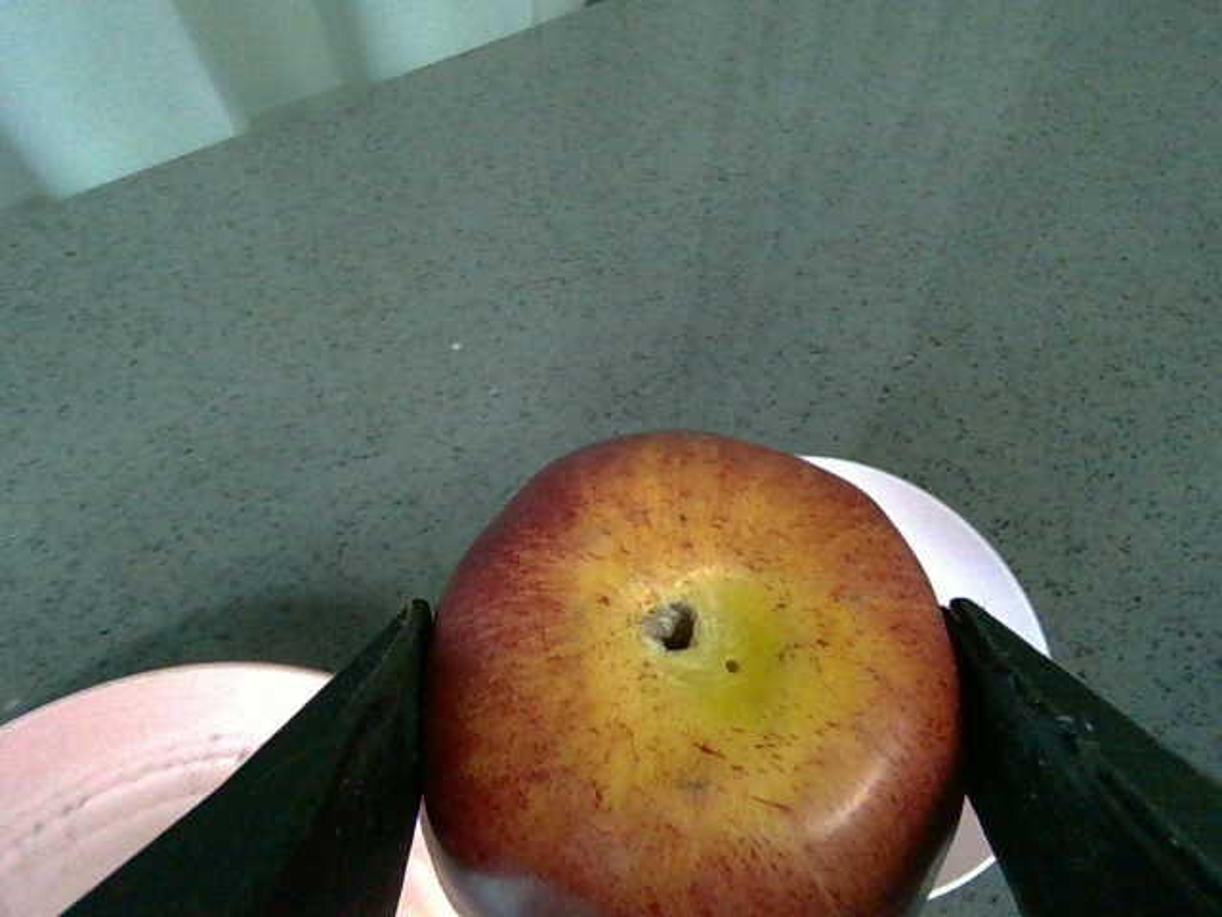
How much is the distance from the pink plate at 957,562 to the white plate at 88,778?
10.1 in

